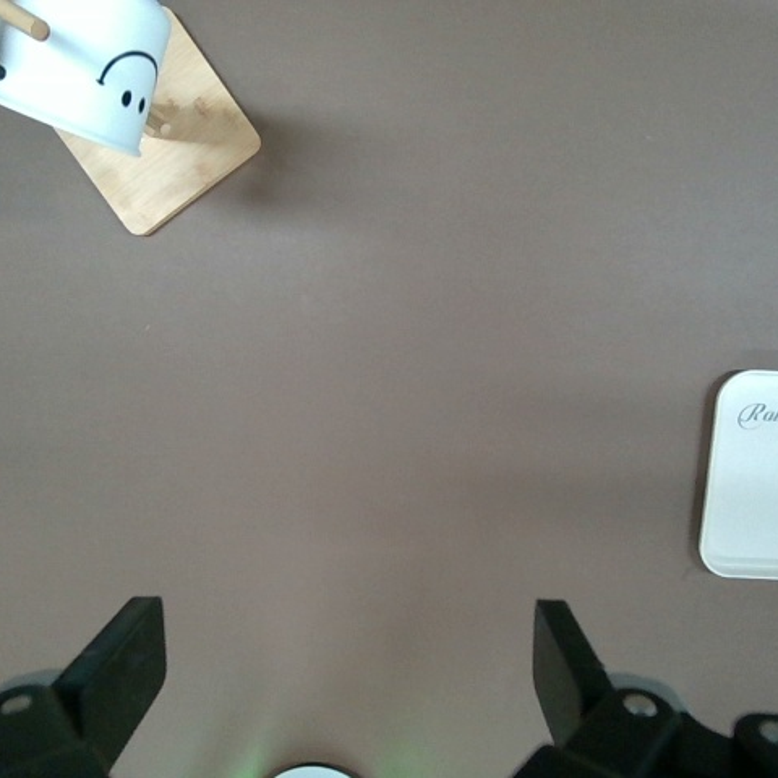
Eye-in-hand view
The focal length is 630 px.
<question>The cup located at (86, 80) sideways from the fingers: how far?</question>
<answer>153 mm to the left.</answer>
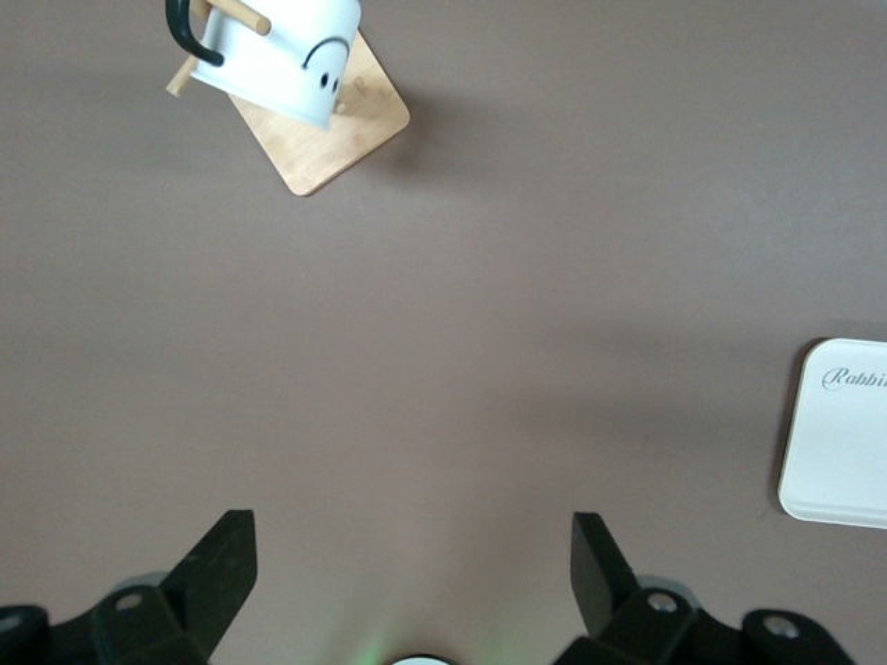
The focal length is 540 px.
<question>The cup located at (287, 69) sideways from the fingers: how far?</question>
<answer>86 mm to the left.</answer>
